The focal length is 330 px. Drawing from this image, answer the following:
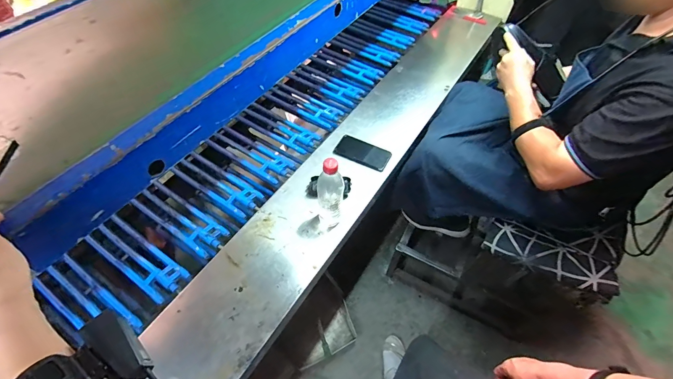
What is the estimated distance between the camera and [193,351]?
661mm

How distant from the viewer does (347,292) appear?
1.387 metres

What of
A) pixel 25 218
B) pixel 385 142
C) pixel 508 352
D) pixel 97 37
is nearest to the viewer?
pixel 25 218

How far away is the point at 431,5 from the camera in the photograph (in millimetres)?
1590

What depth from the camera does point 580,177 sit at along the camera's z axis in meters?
0.671

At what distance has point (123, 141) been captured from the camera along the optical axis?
451 mm

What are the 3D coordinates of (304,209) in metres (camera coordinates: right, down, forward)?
(-0.083, 0.053, 0.866)

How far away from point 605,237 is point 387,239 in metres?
0.785

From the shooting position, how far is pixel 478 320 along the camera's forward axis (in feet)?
4.410

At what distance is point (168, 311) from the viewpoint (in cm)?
70.6

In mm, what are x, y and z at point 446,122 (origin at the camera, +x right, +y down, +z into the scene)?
(379, -230, 1146)

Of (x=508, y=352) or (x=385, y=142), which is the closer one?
(x=385, y=142)

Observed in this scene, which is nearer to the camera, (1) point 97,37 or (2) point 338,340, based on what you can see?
(1) point 97,37

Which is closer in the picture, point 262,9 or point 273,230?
point 273,230

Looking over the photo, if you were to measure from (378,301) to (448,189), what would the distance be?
66.1 centimetres

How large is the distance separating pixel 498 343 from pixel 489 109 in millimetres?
895

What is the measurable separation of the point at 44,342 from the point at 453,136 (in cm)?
96.3

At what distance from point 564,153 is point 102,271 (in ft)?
4.052

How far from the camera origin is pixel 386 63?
1323 millimetres

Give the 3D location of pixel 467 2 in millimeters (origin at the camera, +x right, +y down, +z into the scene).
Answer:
(596, -850, 1514)

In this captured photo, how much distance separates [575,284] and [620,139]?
17.31 inches

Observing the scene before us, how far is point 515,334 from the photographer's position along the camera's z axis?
4.193 feet

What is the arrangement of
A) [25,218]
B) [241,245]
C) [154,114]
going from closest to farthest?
1. [25,218]
2. [154,114]
3. [241,245]
